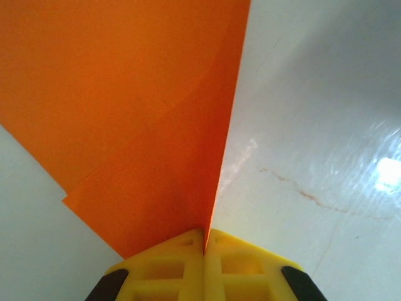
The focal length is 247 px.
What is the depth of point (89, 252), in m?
0.082
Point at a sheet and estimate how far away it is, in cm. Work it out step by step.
Pixel: (125, 125)
Edges: (5, 128), (228, 128)
Span in pixels = 228 − 5 = 223 px
Actual span ≈ 7.1 cm
Depth = focal length × actual span ÷ span in pixels = 247 × 7.1 ÷ 223 = 7.9 cm
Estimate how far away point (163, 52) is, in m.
0.084
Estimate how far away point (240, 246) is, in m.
0.076
